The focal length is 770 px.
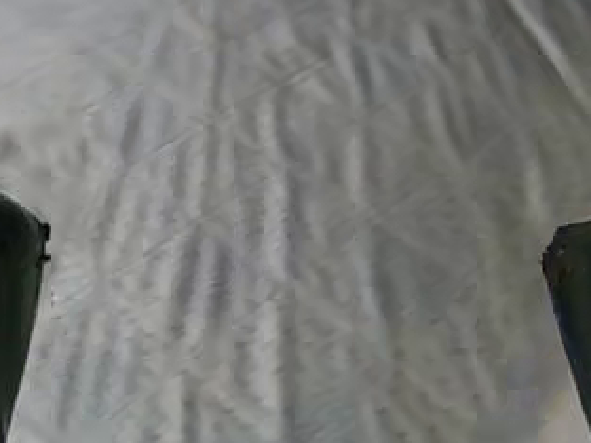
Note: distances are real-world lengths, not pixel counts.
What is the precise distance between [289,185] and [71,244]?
0.592 ft

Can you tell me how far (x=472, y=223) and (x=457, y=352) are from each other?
12.2 cm

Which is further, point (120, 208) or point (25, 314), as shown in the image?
point (120, 208)

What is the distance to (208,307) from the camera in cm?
54.9

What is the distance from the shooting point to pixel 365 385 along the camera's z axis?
19.85 inches

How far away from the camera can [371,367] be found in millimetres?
512

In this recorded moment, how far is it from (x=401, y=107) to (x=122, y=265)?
0.29 meters

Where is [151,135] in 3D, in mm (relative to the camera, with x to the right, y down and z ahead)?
(-130, -76, 686)

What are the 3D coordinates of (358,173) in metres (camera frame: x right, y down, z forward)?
(0.050, -0.038, 0.644)

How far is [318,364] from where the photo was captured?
515mm

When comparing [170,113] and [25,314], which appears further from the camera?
[170,113]

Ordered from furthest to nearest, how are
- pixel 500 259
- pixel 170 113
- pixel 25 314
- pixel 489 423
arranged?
pixel 170 113, pixel 500 259, pixel 489 423, pixel 25 314

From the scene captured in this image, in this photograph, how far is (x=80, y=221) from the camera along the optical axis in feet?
2.01

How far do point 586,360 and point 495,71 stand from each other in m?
0.68

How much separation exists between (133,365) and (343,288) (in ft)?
0.51

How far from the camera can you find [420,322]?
53.9cm

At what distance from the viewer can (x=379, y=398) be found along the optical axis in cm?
49.6

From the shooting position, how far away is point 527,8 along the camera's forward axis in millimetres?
816

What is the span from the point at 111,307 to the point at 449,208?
0.884 ft

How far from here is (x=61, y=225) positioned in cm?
60.9

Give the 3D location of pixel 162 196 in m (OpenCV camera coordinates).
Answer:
(-0.109, -0.020, 0.629)

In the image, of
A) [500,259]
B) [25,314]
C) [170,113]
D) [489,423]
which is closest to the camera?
[25,314]

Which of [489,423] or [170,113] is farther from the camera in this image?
[170,113]
